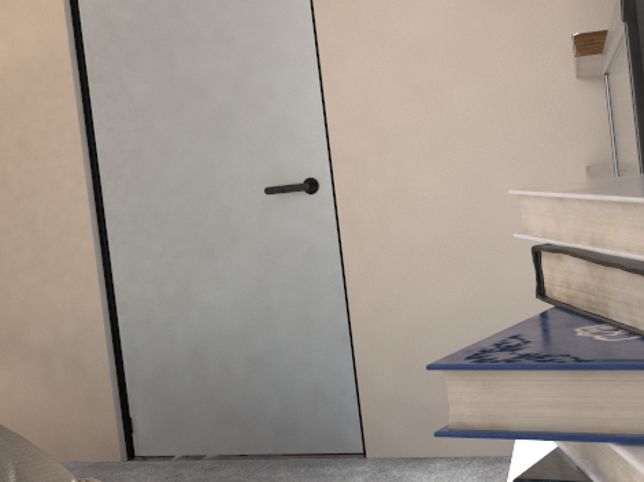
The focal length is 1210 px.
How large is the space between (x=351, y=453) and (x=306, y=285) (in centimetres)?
62

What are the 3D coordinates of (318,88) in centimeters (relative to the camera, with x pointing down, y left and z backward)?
(-54, 1, -420)

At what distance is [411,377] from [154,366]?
3.41 feet

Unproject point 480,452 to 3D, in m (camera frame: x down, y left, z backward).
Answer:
(0.71, -0.53, -4.08)

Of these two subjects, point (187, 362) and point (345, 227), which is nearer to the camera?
point (345, 227)

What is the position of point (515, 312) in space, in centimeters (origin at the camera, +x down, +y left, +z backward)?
(24, -64, -397)

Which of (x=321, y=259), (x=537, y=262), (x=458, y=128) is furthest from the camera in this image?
(x=321, y=259)

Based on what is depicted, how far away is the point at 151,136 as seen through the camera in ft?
14.7

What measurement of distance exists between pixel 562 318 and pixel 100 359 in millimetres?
4257

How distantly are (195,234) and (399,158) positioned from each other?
87cm

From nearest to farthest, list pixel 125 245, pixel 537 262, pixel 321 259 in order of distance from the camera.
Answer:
pixel 537 262 → pixel 321 259 → pixel 125 245

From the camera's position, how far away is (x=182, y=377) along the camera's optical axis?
4.54 m

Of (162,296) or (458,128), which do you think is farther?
(162,296)

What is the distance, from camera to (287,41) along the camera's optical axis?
13.9ft

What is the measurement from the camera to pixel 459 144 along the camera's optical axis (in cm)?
398

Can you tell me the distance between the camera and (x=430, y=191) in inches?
159

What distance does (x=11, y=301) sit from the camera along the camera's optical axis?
473cm

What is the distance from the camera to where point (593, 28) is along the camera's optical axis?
12.4 feet

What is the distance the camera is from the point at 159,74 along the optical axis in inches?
175

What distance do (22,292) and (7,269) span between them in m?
0.11

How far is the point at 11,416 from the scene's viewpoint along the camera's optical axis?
4.79 metres

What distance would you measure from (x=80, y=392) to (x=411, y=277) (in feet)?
4.69

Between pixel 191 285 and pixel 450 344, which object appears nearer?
pixel 450 344
